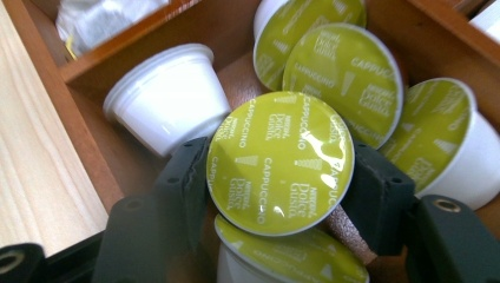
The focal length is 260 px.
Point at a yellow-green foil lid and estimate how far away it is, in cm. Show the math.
Pixel: (280, 162)
Endpoints: (208, 163), (353, 163)
Apparent span = 353 − 208 = 145 px
Actual span ≈ 4.3 cm
Distance = focal length × actual span ÷ apparent span = 260 × 4.3 ÷ 145 = 7.7 cm
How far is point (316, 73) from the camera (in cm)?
10.5
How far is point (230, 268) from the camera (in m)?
0.076
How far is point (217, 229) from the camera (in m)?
0.071
